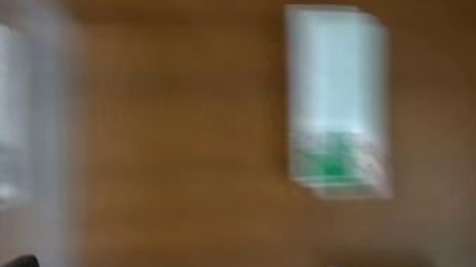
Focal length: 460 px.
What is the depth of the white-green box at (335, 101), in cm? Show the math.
Real size ~ 7.2 cm
Opposite edges: (290, 102), (385, 100)
Apparent size = sqrt((385 - 290)**2 + (102 - 100)**2) = 95 px
Distance = focal length * real size / apparent size = 460 * 7.2 / 95 = 34.9 cm
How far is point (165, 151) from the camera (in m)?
0.32
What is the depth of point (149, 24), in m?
0.32
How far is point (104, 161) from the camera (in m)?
0.31
